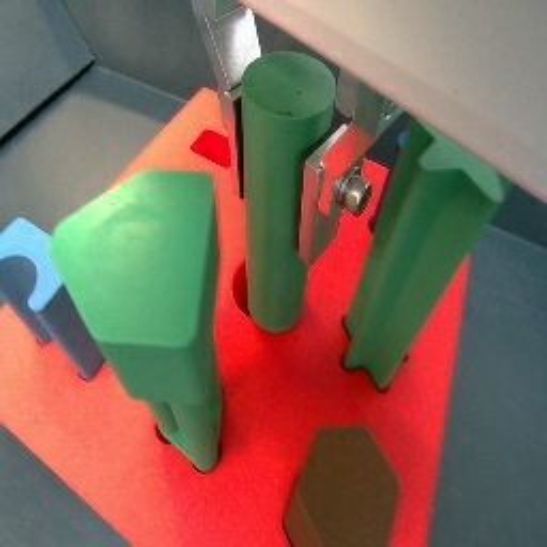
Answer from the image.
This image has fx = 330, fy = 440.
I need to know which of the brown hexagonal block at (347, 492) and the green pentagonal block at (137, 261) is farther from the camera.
The brown hexagonal block.
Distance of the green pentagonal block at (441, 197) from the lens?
Its depth is about 10.3 centimetres.
